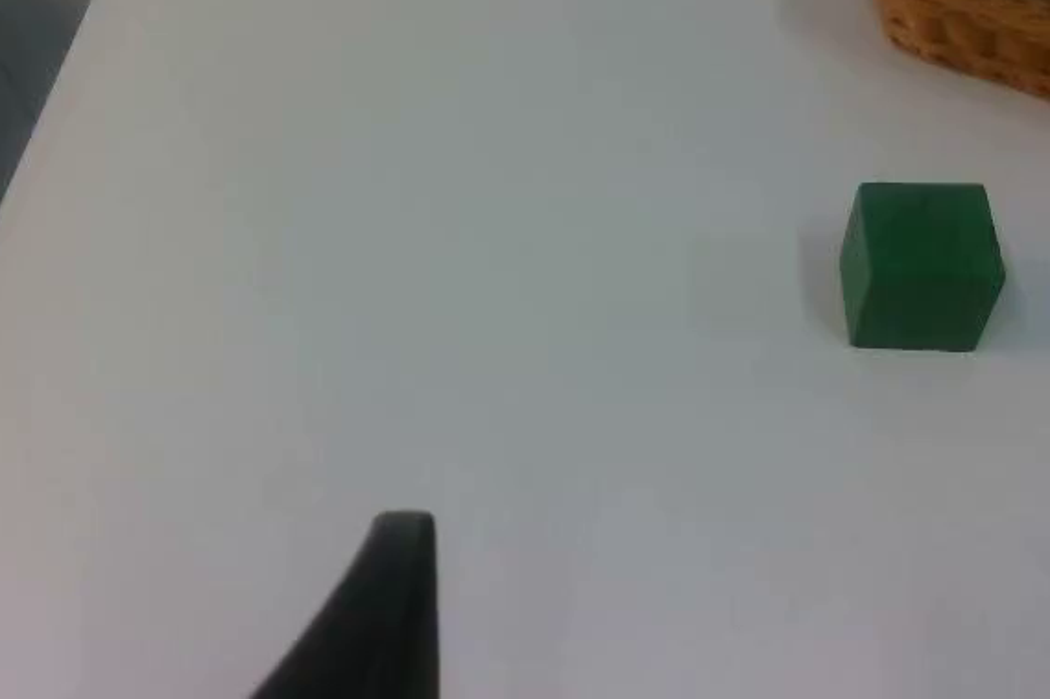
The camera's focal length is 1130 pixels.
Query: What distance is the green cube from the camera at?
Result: Approximately 17.3 inches.
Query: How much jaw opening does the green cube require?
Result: Approximately 2.6 inches.
